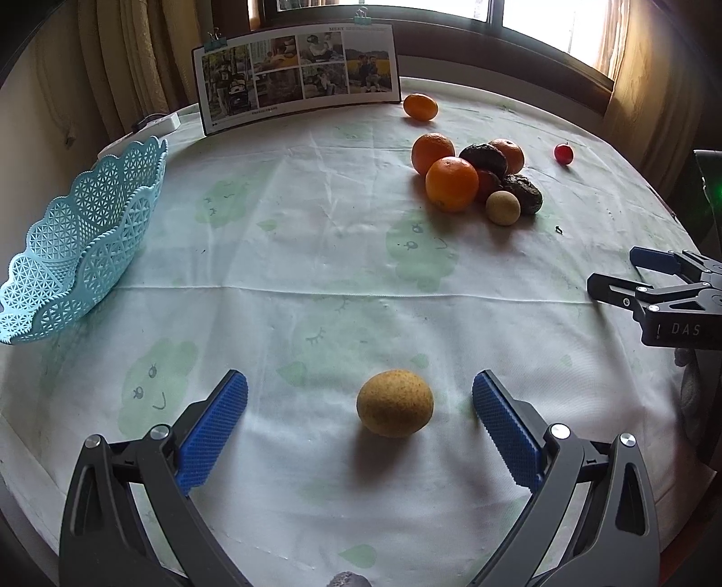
the clipped photo board seen at 300,81 vs the surface at 270,216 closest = the surface at 270,216
the surface at 556,250 depth (from camera) = 0.165 meters
the clipped photo board seen at 300,81 ↔ the surface at 556,250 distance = 0.370 meters
extra camera distance the surface at 141,312 compared to the surface at 150,370 = 0.020 meters
far object the surface at 451,279 vs the surface at 534,349 = the surface at 451,279
the surface at 455,175 depth value = 0.163 meters
